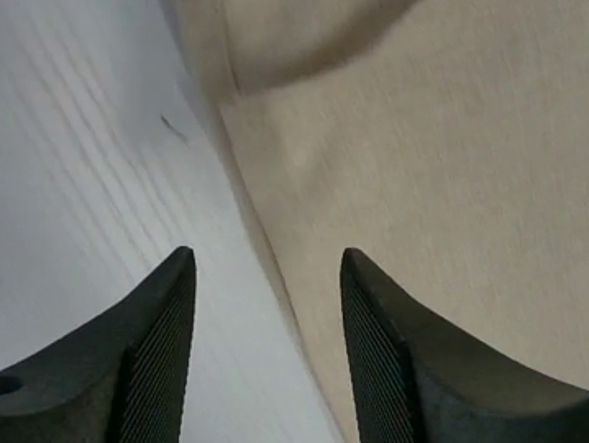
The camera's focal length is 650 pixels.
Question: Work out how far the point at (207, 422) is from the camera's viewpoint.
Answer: 23.0 centimeters.

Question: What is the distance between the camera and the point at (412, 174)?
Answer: 19.4 centimeters.

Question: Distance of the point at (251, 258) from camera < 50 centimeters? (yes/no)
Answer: Yes.

